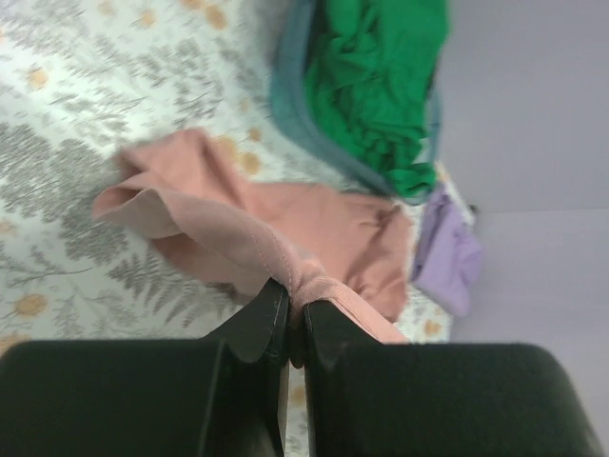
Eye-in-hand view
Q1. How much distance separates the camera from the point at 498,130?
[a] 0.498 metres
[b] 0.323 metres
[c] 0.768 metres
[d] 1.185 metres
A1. c

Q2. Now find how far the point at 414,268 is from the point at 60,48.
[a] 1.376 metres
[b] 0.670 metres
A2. b

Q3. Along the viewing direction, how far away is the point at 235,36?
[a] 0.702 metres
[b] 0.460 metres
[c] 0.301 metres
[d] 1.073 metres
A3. b

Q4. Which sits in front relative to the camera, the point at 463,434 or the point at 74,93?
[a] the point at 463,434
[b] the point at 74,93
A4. a

